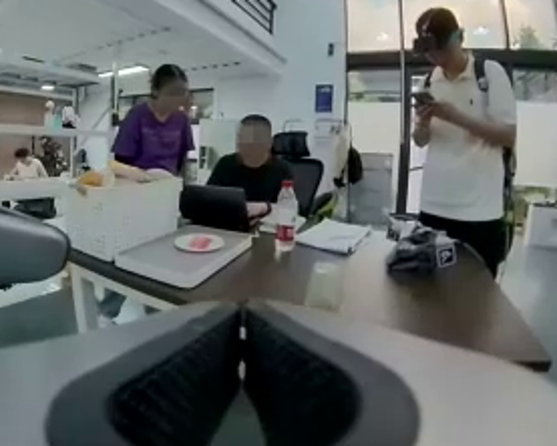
I want to know how far pixel (252, 175) is from the camera.
1) 154.2 cm 2) 312.7 cm 3) 634.2 cm 4) 76.0 cm
-> 1
the depth at the cup at pixel (326, 284)?
1) 122.5 cm 2) 31.6 cm 3) 16.1 cm 4) 62.3 cm
-> 4
How far into the scene is pixel (125, 151), counting from the camera?
1) 66.6 cm 2) 31.9 cm 3) 139.0 cm
-> 3
